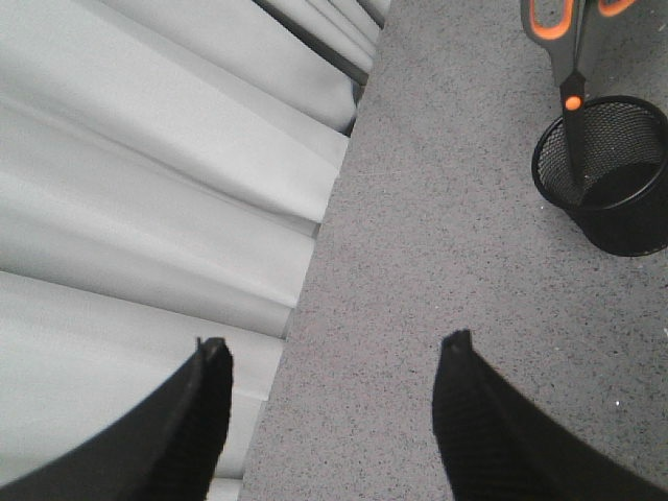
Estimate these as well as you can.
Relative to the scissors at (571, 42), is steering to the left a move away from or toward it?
away from
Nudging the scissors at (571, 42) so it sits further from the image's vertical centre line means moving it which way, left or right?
right
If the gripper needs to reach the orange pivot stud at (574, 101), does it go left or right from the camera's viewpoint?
right
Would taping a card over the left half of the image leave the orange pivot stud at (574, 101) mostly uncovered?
yes
